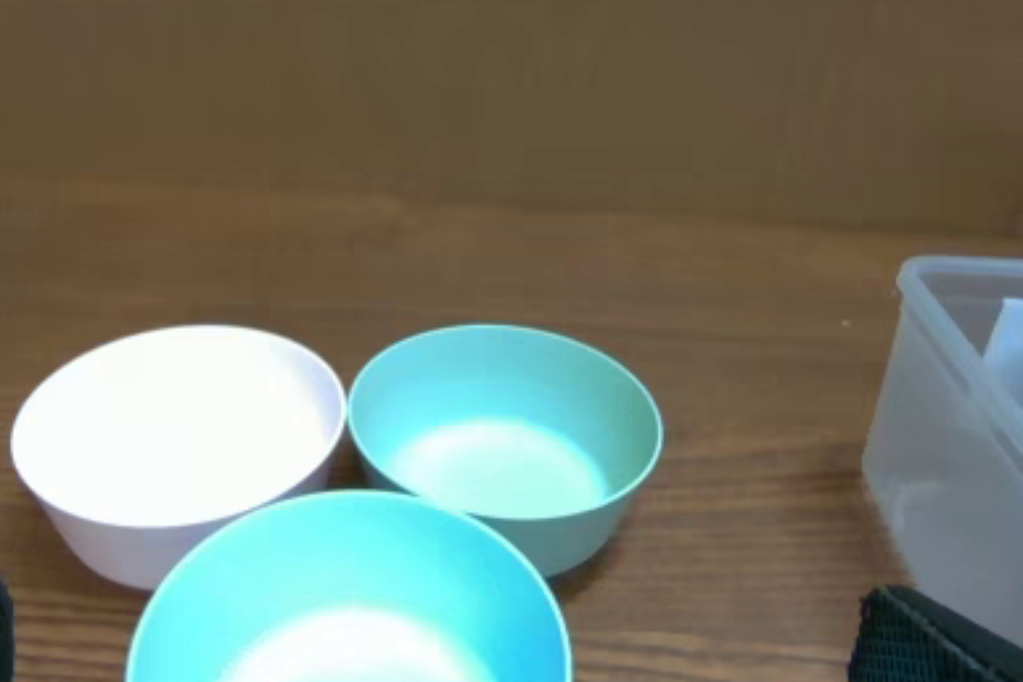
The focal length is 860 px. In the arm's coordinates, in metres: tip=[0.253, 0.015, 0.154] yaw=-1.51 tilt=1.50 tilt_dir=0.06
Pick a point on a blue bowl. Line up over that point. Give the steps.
Blue bowl: pixel (347, 662)
Going straight down, the gripper lands: below the image
Error right in the image: about -0.021 m
Error up in the image: about 0.117 m
Image right, in the arm's axes = (cos(yaw), sin(yaw)) = (cos(-1.51), sin(-1.51)) = (0.061, -0.998)
Image up, in the arm's axes = (-sin(yaw), cos(yaw)) = (0.998, 0.061)
Move = error right * image right + error up * image up = -0.021 * (0.061, -0.998) + 0.117 * (0.998, 0.061) = (0.115, 0.028) m
New position = tip + move = (0.253, 0.015) + (0.115, 0.028) = (0.368, 0.043) m
Length of the move = sqrt(0.115^2 + 0.028^2) = 0.118 m
Lined up to begin with (within 0.02 m)? 0.118 >= 0.02, so no
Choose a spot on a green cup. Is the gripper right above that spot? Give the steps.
Green cup: pixel (506, 424)
Going straight down, the gripper lands: below the image
Error right in the image: about 0.038 m
Error up in the image: about 0.244 m
Image right, in the arm's axes = (cos(yaw), sin(yaw)) = (cos(-1.51), sin(-1.51)) = (0.061, -0.998)
Image up, in the arm's axes = (-sin(yaw), cos(yaw)) = (0.998, 0.061)
Move = error right * image right + error up * image up = 0.038 * (0.061, -0.998) + 0.244 * (0.998, 0.061) = (0.246, -0.023) m
New position = tip + move = (0.253, 0.015) + (0.246, -0.023) = (0.499, -0.008) m
Length of the move = sqrt(0.246^2 + (-0.023)^2) = 0.247 m
Lined up (within 0.02 m)? 0.247 >= 0.02, so no
